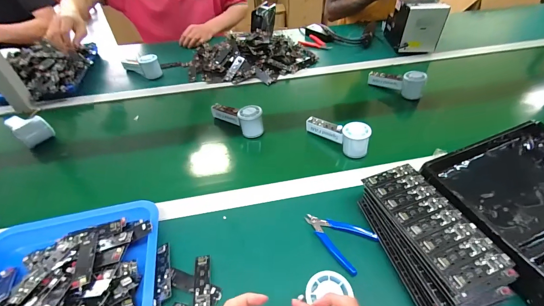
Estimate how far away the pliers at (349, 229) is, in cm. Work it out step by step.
Edge pixels: (307, 214), (355, 275)
Real size parallel to the image plane ≈ 12.9 cm
Size in the image = √((355 - 307)² + (275 - 214)²) = 78 px
Focal length ≈ 270 px
Depth = focal length · real size / size in the image = 270 · 12.9 / 78 = 44.7 cm
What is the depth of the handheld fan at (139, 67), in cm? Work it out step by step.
Edge pixels: (123, 66), (160, 66)
Real size parallel to the image plane ≈ 12.2 cm
Size in the image = 160 - 123 = 37 px
Depth = focal length · real size / size in the image = 270 · 12.2 / 37 = 89.0 cm
